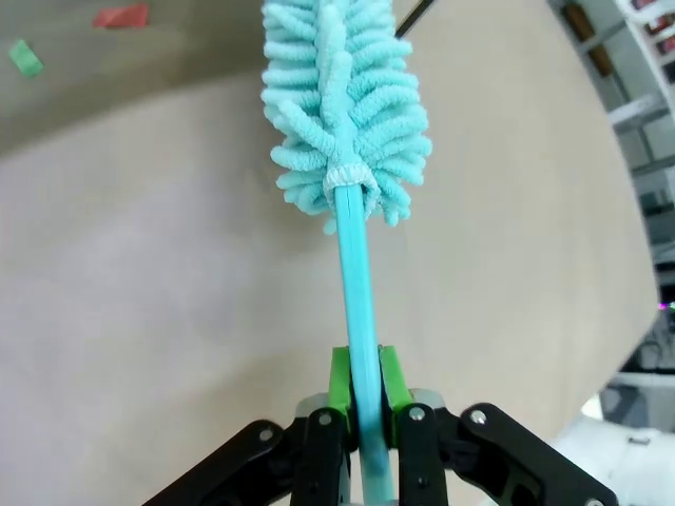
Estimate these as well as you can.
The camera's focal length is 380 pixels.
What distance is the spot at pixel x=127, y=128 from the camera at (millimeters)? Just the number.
225
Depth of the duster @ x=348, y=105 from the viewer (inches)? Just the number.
5.0
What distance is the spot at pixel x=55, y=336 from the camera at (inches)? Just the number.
7.5
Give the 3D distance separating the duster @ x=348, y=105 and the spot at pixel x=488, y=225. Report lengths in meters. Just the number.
0.238
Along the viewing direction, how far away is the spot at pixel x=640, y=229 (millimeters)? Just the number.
452
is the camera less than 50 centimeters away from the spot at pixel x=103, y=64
yes
